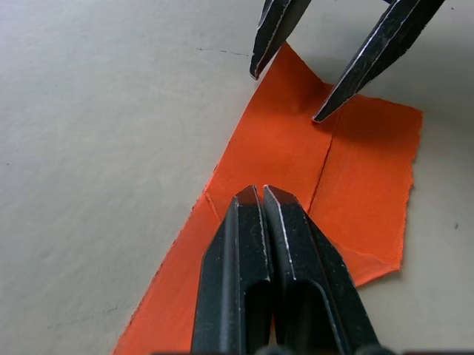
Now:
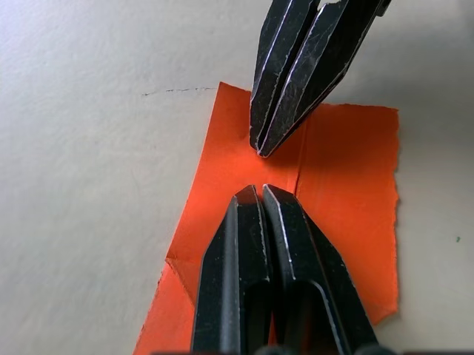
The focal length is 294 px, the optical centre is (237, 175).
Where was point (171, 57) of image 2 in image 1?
[227, 23]
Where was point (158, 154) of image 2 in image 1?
[206, 101]
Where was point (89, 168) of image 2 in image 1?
[139, 99]
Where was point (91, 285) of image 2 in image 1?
[130, 197]
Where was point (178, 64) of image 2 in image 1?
[233, 30]
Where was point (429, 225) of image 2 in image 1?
[435, 211]
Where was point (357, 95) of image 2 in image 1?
[389, 92]
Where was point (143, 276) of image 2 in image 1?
[179, 198]
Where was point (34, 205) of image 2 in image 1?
[83, 119]
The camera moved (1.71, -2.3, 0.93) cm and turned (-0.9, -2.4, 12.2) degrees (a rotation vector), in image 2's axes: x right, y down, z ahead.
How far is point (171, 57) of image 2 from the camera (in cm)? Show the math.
In image 1: (227, 23)
Lens distortion: small
With the camera's turn undone = (227, 23) rotated by (0.9, 2.4, -12.2) degrees = (207, 22)
Parallax in x = 207 − 171 = 36 px
Pixels from centre = 207 − 237 = -30 px
Depth = (focal length × move right − pixels from centre × move ahead) / parallax = (294 × 1.71 − (-30) × 0.93) / 36 = (502.74 − (-27.9)) / 36 = 530.64 / 36 = 14.7 cm
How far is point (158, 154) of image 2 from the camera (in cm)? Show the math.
In image 1: (206, 101)
Lens distortion: small
With the camera's turn undone = (206, 101) rotated by (0.9, 2.4, -12.2) degrees = (203, 103)
Parallax in y = 103 − 154 = -51 px
Pixels from centre = 103 − 175 = -72 px
Depth = (focal length × move down − pixels from centre × move ahead) / parallax = (294 × (-2.3) − (-72) × 0.93) / (-51) = (-676.2 − (-66.96)) / (-51) = -609.24 / (-51) = 11.9 cm
